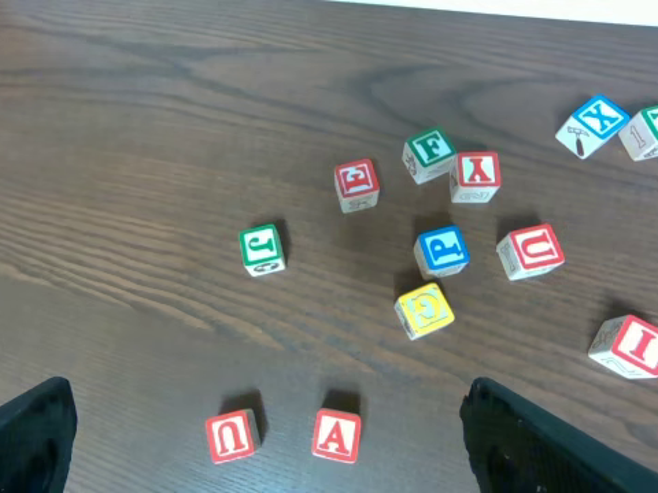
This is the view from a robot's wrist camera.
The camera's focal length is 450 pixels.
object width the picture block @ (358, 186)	3.3 centimeters
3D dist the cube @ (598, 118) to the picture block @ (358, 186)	19.0 centimeters
